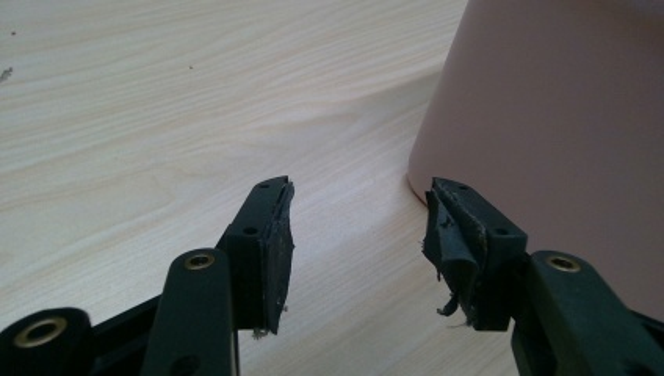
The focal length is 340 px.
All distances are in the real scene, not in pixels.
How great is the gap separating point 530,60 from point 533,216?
6.0 centimetres

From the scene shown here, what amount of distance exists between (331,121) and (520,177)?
0.126 m

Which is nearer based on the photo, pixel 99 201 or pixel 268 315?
pixel 268 315

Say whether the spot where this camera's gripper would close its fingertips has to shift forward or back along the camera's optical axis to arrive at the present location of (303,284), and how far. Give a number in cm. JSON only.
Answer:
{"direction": "forward", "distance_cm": 4.7}

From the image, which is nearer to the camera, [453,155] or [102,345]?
[102,345]

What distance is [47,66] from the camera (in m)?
0.233

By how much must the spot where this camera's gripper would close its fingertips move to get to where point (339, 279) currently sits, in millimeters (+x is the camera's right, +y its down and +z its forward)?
(-6, 36, 50)

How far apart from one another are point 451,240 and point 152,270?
0.137 m

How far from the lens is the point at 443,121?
15.1 centimetres

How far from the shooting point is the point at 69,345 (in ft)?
0.173

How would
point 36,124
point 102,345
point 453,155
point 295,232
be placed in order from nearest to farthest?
point 102,345, point 453,155, point 295,232, point 36,124

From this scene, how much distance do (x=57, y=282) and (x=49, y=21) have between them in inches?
9.05

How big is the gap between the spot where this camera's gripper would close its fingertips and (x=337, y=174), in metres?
0.088

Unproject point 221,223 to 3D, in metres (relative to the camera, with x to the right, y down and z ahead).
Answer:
(-0.057, 0.018, 0.175)

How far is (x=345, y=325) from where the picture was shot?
151 mm

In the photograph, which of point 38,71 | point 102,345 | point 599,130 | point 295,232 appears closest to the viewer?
point 102,345

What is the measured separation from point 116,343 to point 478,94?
0.134 m

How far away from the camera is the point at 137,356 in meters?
0.062

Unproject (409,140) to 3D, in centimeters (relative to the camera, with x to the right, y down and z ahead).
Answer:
(5.0, -3.1, 22.2)

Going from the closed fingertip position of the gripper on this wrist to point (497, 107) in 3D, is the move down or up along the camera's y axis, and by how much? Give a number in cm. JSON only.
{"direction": "up", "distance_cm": 3.7}

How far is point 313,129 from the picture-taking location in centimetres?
22.0

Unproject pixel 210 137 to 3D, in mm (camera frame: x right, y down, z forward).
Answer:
(-74, -31, 208)

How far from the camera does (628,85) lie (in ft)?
0.286

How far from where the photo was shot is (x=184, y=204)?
0.180 m

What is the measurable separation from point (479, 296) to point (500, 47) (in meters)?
0.084

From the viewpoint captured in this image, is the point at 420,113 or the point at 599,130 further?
the point at 420,113

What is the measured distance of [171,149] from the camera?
0.200 metres
